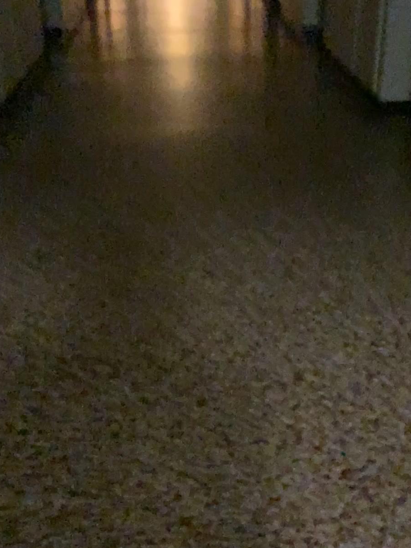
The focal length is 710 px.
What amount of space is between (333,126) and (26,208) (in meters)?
2.24

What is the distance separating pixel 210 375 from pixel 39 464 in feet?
1.99

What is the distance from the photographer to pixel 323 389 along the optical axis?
2233 mm

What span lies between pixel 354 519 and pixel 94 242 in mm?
1870

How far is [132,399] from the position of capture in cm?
221

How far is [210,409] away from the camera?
2.16 metres

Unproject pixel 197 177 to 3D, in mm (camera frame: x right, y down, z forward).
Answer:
(-46, -537, 3973)

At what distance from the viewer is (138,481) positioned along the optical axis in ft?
6.24

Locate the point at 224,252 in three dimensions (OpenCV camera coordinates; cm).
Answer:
(8, -9, 312)

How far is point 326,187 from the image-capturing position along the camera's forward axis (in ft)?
12.5

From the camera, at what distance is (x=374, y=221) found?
11.1 feet

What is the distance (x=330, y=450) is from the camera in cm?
199

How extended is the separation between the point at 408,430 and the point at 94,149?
2.95m

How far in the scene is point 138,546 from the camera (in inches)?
67.6

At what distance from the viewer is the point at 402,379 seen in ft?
7.44

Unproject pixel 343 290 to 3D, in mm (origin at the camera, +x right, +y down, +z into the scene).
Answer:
(546, 64, 2790)
